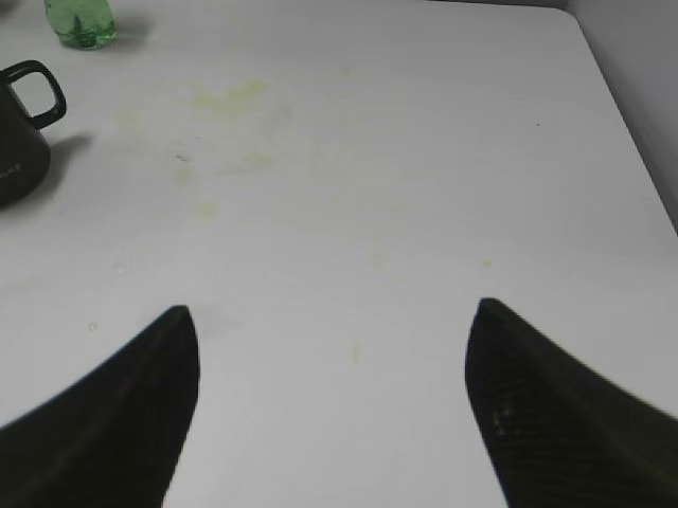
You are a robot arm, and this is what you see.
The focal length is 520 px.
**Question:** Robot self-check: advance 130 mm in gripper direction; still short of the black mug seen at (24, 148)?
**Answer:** Yes.

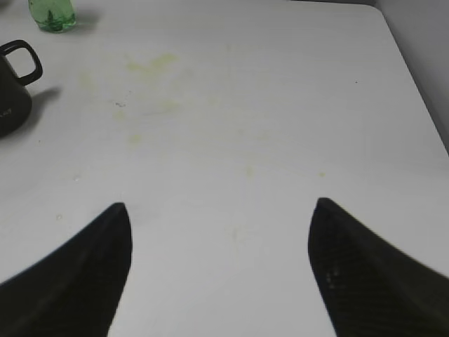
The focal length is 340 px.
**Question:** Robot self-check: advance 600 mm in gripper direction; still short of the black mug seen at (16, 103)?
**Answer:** No.

